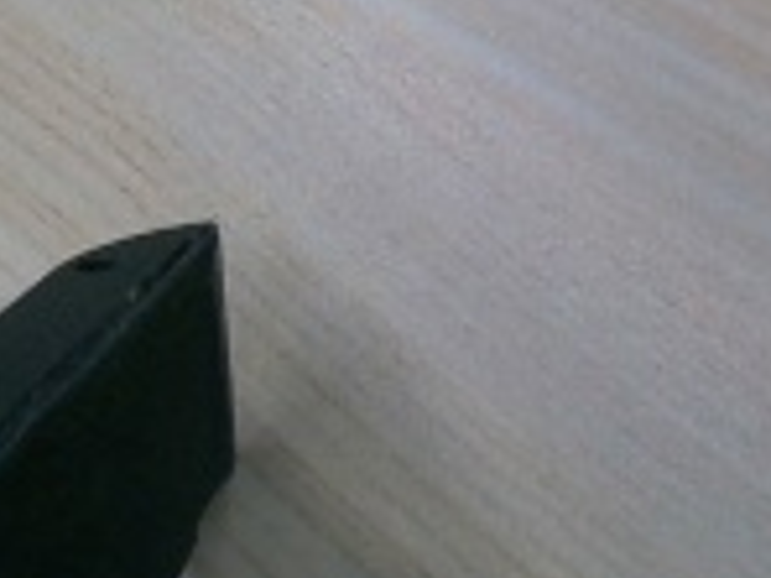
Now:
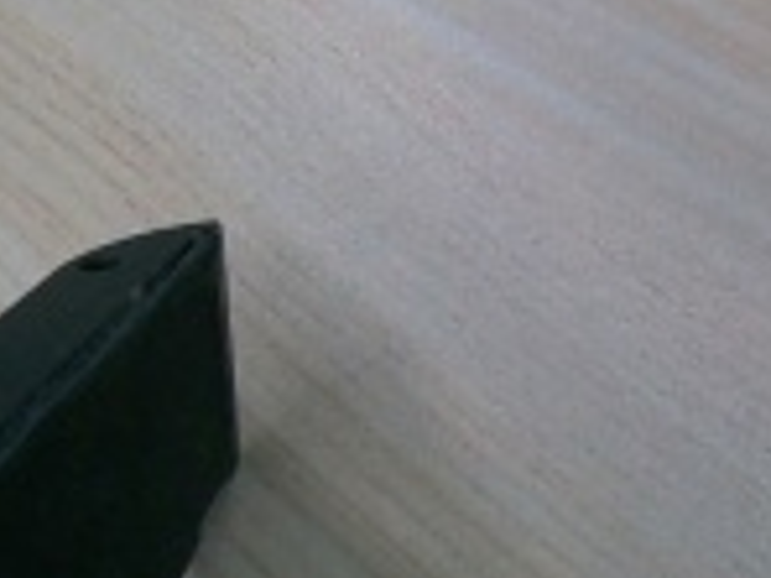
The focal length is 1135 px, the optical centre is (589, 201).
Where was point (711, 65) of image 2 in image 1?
[725, 74]
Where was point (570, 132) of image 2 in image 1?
[584, 142]
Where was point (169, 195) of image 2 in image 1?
[181, 202]
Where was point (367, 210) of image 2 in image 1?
[379, 219]
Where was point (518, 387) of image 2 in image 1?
[530, 399]
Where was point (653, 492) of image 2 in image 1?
[667, 506]
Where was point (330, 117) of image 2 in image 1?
[343, 124]
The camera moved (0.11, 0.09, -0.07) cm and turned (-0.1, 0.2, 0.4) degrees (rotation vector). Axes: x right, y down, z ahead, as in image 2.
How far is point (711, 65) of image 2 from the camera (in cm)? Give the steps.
In image 1: (725, 74)
Lens distortion: small
With the camera's turn undone = (725, 74) rotated by (0.1, -0.2, -0.4) degrees = (720, 71)
Disparity in x = 720 - 711 = 9 px, too small to triangulate
Depth by eye ~ 12.3 cm
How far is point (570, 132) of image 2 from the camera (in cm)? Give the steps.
In image 1: (584, 142)
Lens distortion: small
With the camera's turn undone = (584, 142) rotated by (0.1, -0.2, -0.4) degrees = (580, 140)
Disparity in x = 580 - 570 = 10 px
Pixels from centre = 580 - 589 = -9 px
Depth = (focal length * move right - pixels from centre * move ahead) / disparity = (1135 * 0.11 - (-9) * (-0.07)) / 10 = (124.85 - 0.63) / 10 = 124.22 / 10 = 12.4 cm
